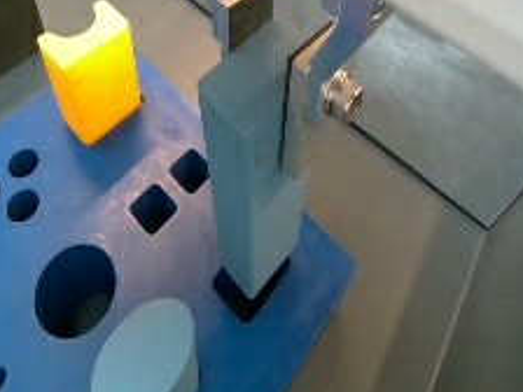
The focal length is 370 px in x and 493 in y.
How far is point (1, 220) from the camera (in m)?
0.22
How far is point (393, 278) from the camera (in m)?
0.28
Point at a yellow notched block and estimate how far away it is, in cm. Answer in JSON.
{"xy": [94, 75], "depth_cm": 22.5}
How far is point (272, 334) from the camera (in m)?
0.20
